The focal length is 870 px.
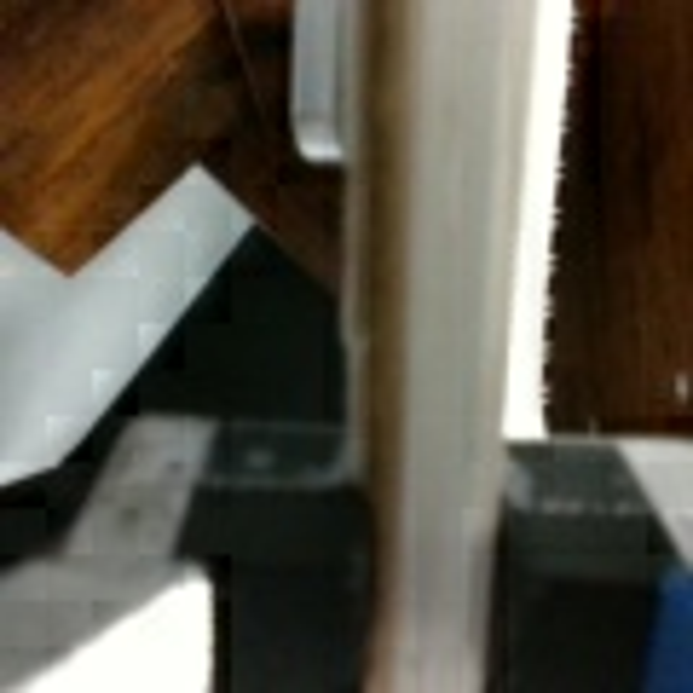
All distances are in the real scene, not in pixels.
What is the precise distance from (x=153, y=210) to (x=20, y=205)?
0.105 meters

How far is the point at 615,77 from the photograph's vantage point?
0.262 metres

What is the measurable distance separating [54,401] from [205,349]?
8.9 centimetres

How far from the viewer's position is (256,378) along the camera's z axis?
1.712 ft

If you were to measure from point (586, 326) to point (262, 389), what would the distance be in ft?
0.872

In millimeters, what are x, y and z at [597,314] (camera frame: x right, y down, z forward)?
(74, -20, 289)

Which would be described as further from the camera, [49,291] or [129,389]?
[129,389]

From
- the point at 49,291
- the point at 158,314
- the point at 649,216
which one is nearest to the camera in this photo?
the point at 649,216

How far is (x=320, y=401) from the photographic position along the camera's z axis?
50.9 centimetres

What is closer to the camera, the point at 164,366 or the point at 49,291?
the point at 49,291

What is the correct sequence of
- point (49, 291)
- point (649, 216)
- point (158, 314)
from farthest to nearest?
point (158, 314) > point (49, 291) > point (649, 216)

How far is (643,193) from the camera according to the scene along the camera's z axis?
0.255 meters

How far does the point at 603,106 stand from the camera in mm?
270

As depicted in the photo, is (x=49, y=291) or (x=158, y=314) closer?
(x=49, y=291)

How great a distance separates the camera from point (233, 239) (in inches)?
19.48

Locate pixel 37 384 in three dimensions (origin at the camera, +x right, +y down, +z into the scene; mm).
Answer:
(-175, 5, 459)

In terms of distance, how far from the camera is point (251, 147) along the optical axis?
0.387 metres

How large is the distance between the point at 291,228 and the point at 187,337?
16.5 centimetres

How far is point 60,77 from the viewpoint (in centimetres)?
27.7

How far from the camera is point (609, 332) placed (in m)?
0.283

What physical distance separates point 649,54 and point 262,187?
19.2 centimetres

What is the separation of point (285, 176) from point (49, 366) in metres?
0.167

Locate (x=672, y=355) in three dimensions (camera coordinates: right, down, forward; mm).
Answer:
(83, -5, 243)
